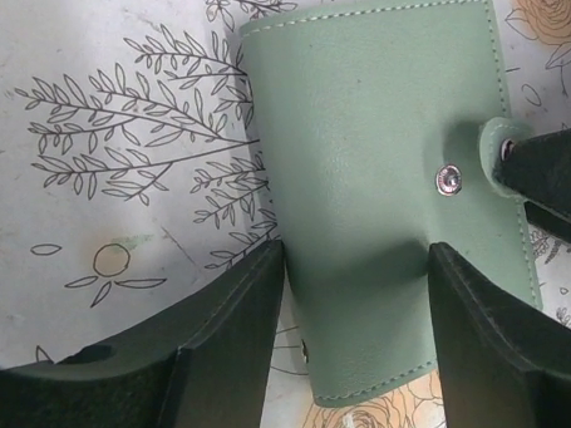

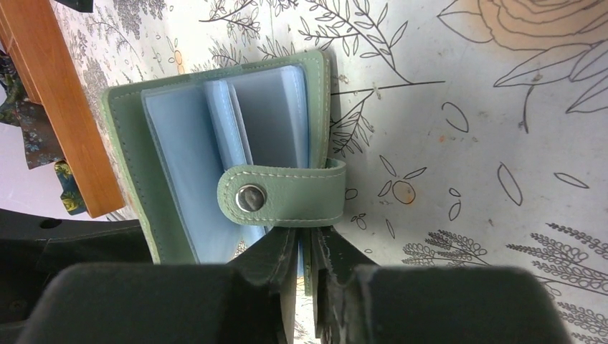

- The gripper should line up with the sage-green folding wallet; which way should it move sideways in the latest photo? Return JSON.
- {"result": "left"}
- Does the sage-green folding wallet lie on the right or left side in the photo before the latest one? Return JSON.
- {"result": "right"}
